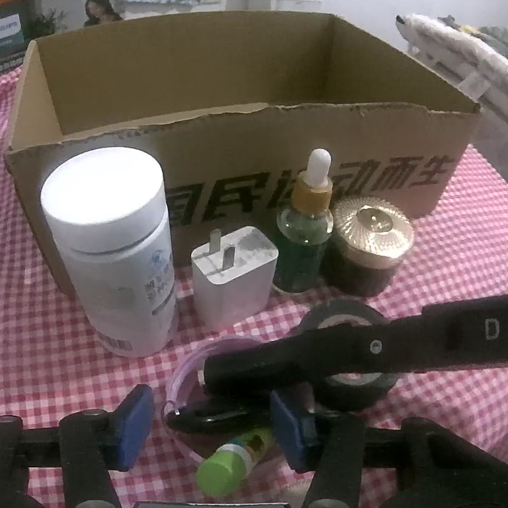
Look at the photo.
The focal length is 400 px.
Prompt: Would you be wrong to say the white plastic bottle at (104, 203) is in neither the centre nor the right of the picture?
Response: no

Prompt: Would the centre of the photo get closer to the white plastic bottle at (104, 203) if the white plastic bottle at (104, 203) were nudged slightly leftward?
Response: no

